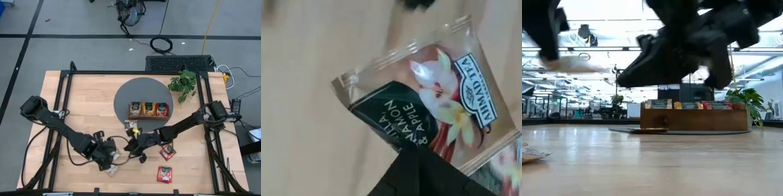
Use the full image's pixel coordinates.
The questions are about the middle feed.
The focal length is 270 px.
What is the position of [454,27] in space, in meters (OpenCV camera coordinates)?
(0.027, -0.031, 0.117)

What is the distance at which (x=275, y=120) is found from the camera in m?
0.20

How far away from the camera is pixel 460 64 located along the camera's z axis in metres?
0.11

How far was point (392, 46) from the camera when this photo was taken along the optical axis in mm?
205

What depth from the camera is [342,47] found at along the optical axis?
0.21 meters

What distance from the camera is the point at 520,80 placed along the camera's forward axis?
20.0cm

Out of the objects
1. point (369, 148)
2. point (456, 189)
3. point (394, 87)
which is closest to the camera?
point (456, 189)

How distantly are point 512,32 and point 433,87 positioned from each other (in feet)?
0.43

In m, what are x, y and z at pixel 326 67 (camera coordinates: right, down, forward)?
(-0.050, -0.024, 0.206)

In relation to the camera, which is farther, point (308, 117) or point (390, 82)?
point (308, 117)

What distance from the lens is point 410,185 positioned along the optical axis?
0.233 ft

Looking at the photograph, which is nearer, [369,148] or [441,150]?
[441,150]

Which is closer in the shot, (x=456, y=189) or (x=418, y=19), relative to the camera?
(x=456, y=189)

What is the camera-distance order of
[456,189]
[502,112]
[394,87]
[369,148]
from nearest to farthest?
[456,189] → [394,87] → [502,112] → [369,148]

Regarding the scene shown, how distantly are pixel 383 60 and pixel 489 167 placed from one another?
132 millimetres

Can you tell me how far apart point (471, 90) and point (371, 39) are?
11.3 centimetres

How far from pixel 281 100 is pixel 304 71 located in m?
0.03

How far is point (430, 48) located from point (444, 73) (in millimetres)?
12

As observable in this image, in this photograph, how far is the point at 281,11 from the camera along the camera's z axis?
0.21m

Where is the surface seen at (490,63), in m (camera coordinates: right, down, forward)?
(0.075, -0.026, 0.202)

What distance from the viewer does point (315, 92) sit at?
20.4 centimetres

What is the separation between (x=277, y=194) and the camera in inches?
7.83
